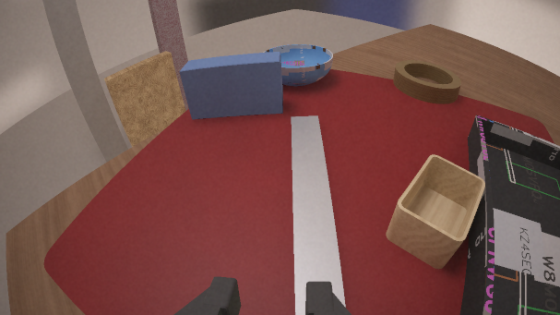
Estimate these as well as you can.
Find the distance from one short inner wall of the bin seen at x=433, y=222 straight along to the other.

2.6 inches

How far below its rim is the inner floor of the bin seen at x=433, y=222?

1.3 inches

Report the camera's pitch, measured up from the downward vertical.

50 degrees

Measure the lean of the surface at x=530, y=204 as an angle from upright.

90 degrees

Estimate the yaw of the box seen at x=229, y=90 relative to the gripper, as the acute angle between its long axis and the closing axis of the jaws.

3 degrees

